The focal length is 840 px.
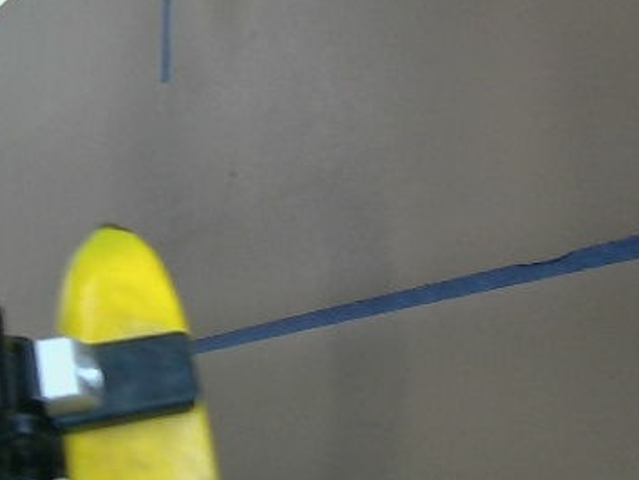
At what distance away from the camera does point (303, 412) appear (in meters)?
0.47

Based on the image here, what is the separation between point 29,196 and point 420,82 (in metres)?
0.45

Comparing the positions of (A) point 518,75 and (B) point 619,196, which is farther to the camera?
(A) point 518,75

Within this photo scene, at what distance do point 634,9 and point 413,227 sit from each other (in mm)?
147

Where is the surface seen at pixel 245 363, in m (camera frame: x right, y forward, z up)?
(-0.046, 0.518, -0.077)

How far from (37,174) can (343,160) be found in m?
0.39

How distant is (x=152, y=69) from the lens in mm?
657

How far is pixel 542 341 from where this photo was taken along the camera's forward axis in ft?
1.23

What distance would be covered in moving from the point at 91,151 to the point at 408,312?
0.37 meters

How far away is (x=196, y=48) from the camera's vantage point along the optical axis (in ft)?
2.03

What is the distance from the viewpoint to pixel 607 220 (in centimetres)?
36.2

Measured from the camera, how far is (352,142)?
48.6 centimetres

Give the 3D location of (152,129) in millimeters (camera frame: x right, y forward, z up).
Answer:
(-124, 643, 82)

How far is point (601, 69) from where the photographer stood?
1.242 feet

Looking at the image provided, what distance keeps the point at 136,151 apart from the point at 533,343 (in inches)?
14.98

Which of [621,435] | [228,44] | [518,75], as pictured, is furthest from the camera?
[228,44]

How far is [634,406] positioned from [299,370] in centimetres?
20.4

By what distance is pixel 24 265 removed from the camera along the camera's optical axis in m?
0.76

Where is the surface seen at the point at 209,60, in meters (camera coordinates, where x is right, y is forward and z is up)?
(-0.077, 0.604, 0.125)

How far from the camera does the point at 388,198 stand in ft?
1.50

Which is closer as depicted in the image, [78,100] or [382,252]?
[382,252]

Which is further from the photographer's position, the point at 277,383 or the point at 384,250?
the point at 277,383

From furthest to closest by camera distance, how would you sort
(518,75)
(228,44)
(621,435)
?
(228,44) > (518,75) > (621,435)
